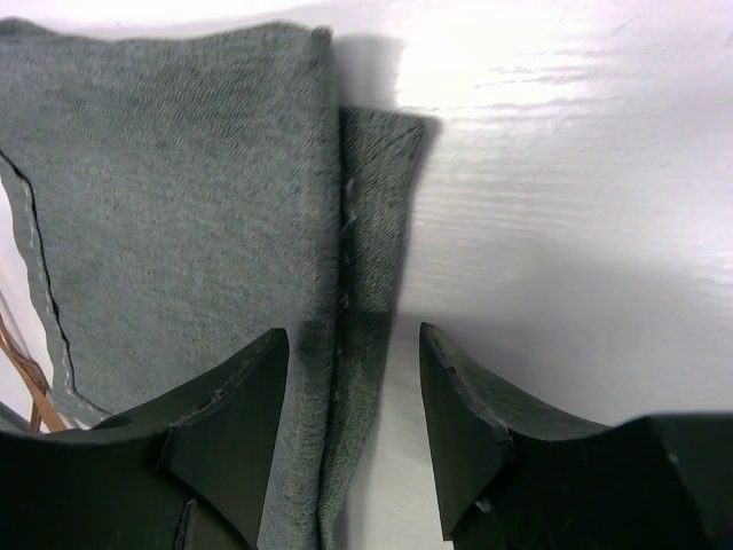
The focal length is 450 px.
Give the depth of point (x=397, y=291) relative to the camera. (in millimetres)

Around 148 millimetres

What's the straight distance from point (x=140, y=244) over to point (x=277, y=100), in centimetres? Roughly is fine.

Around 12 centimetres

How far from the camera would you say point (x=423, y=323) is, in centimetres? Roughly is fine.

Around 14 centimetres

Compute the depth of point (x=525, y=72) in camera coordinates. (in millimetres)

Around 110 millimetres

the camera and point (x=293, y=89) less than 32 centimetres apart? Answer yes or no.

Yes

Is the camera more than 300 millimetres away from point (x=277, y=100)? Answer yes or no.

No

